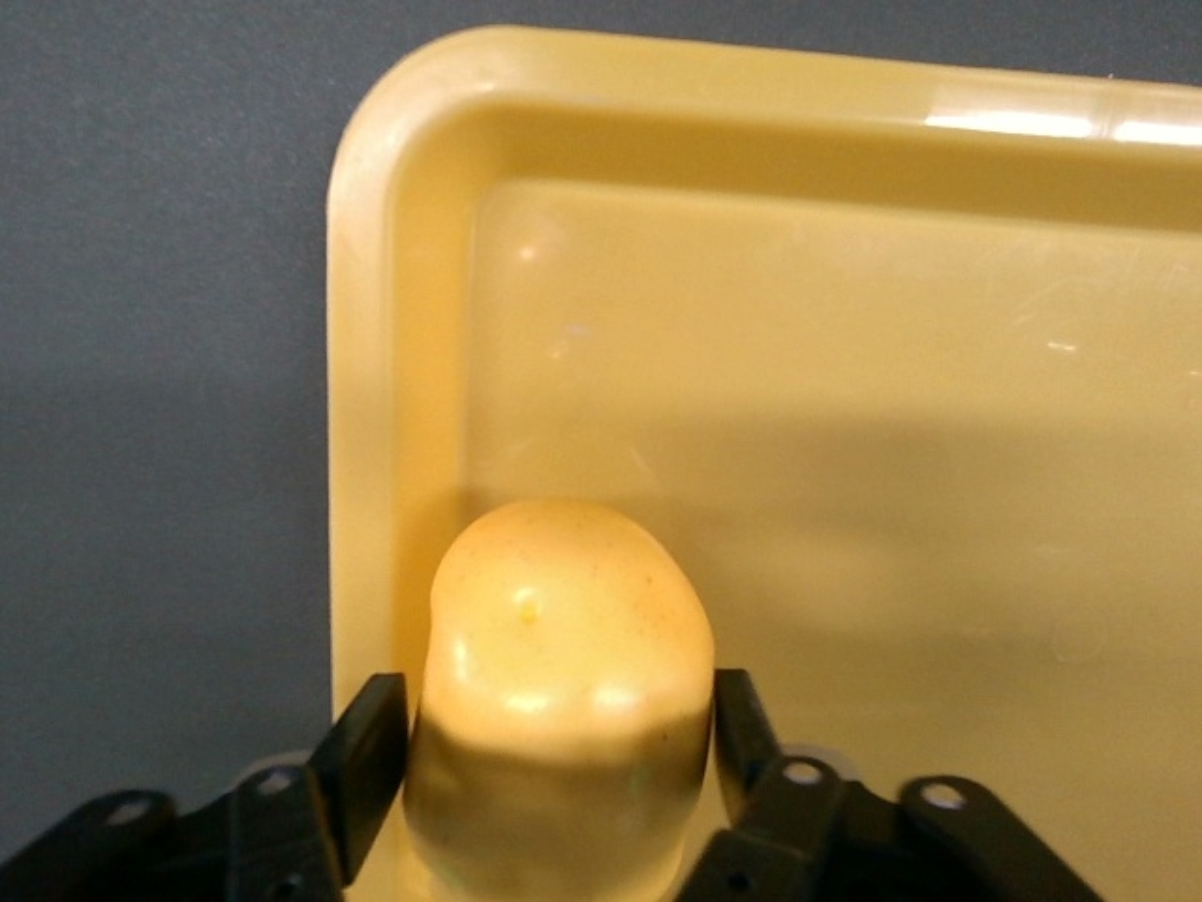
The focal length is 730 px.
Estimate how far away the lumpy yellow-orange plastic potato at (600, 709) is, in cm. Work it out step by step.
Real span ~ 5.6 cm
Edges: (423, 687), (710, 723)
Span in pixels = sqrt((710 - 423)**2 + (723 - 687)**2) = 289 px
Distance from the camera = focal length * real span / span in pixels = 730 * 5.6 / 289 = 14.1 cm
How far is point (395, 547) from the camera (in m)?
0.167
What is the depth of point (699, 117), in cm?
15.0
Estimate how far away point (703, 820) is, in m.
0.208
